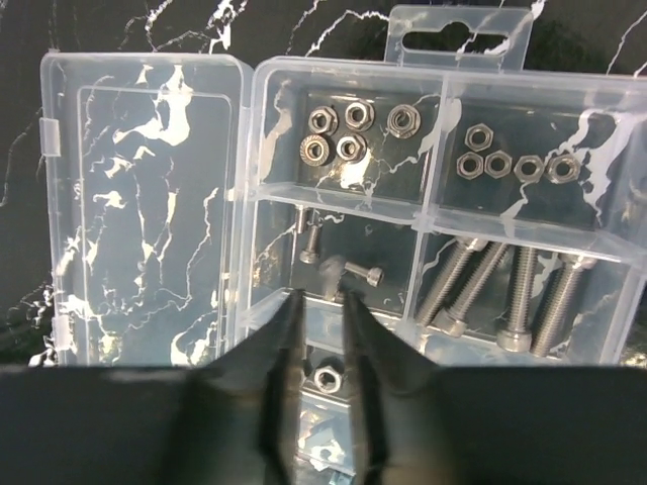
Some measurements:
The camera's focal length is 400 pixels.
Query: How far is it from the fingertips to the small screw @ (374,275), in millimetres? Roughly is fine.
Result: around 33 millimetres
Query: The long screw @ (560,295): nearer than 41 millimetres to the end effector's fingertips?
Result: no
